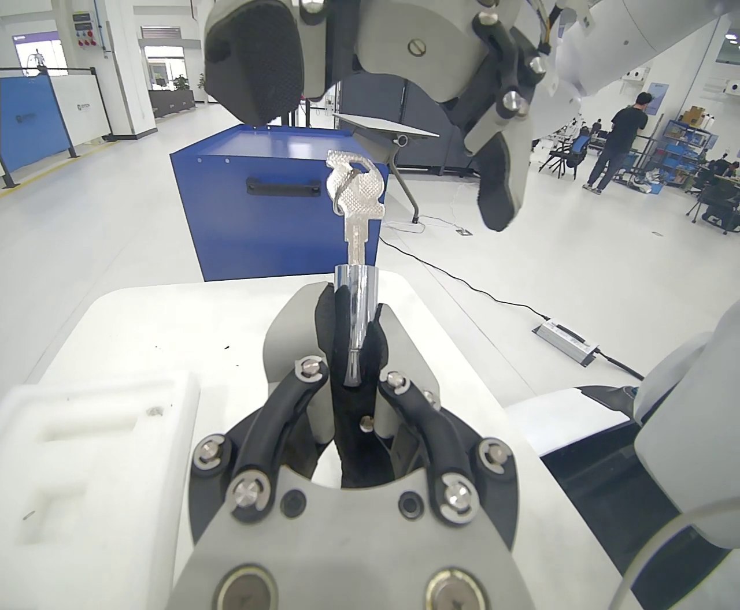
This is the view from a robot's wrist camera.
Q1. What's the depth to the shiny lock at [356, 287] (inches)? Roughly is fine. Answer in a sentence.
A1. The camera is 4 inches from the shiny lock at [356, 287].

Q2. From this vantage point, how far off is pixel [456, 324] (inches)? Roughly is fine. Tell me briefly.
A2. 58 inches from the camera.

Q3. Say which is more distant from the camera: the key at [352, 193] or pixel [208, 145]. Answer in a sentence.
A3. Pixel [208, 145] is the more distant one.

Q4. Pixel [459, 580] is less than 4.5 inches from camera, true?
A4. yep

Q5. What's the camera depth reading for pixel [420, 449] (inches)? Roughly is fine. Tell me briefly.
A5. Estimated at 3 inches.

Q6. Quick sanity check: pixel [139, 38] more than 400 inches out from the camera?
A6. nope

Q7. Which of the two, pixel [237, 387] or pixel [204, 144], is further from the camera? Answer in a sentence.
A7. Pixel [204, 144] is the more distant one.

